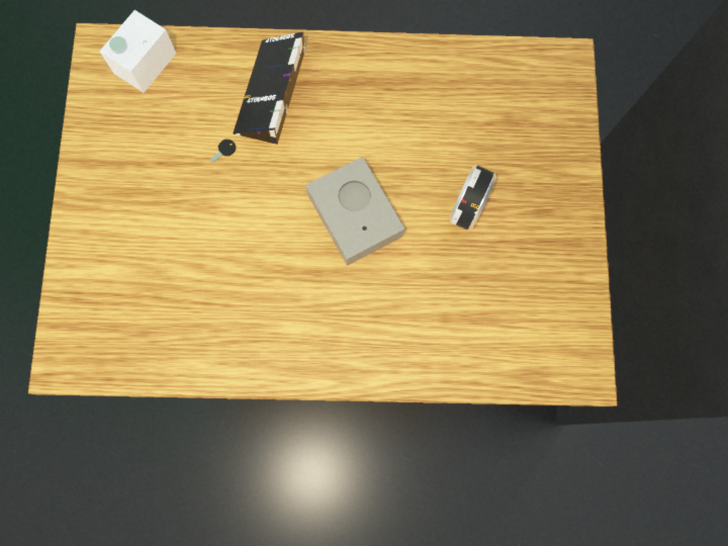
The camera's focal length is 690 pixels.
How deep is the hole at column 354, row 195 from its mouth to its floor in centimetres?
0.8 centimetres

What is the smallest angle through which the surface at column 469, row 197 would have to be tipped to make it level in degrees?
24°

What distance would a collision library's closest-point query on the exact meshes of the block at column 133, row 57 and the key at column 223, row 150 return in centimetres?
13.9 centimetres

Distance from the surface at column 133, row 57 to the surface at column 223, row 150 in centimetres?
17.3 centimetres

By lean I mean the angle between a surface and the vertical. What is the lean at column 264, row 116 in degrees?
54°

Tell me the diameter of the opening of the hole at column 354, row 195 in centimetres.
4.4 centimetres

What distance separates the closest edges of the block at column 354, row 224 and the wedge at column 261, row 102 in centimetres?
8.7 centimetres

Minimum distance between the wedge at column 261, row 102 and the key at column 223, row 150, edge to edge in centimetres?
1.0 centimetres

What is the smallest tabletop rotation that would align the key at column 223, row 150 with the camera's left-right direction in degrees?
45°

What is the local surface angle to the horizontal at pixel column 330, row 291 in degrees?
0°

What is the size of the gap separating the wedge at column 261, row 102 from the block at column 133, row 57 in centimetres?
11.6 centimetres

